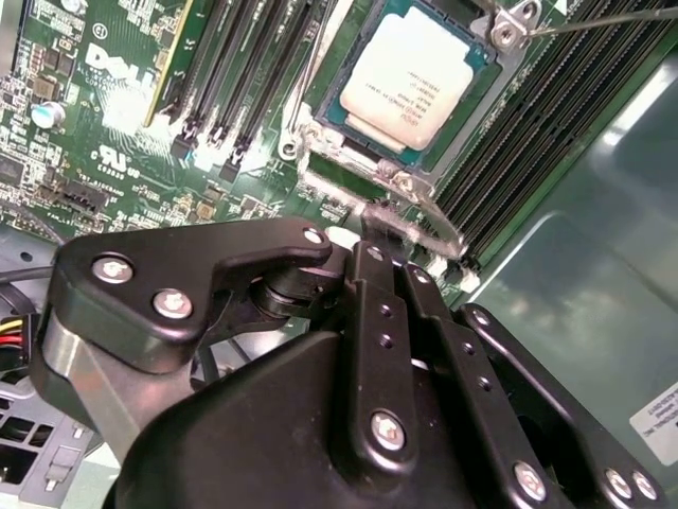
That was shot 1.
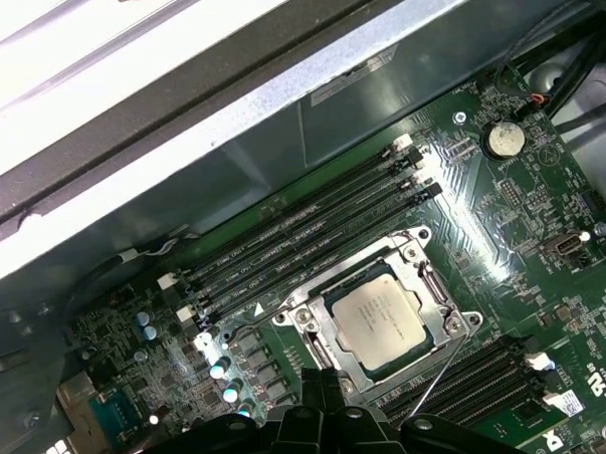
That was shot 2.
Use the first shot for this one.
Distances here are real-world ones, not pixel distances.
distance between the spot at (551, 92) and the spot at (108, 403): 0.19 m
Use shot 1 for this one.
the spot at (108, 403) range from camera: 0.06 m
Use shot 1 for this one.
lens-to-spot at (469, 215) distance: 0.20 m
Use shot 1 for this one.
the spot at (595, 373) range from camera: 0.15 m
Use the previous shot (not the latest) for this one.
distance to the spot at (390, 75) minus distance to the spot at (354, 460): 0.10 m
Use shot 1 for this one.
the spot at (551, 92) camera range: 0.18 m
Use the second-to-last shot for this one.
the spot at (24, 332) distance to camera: 0.18 m
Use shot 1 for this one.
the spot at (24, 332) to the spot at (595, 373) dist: 0.23 m
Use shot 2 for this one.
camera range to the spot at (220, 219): 0.23 m
